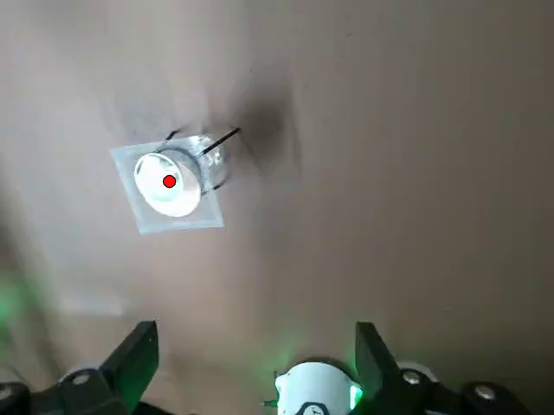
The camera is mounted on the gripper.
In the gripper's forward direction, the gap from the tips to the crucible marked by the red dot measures twenty-nine centimetres.
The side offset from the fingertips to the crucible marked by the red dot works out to fourteen centimetres to the left.
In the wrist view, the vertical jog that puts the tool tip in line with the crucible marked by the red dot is six centimetres up.
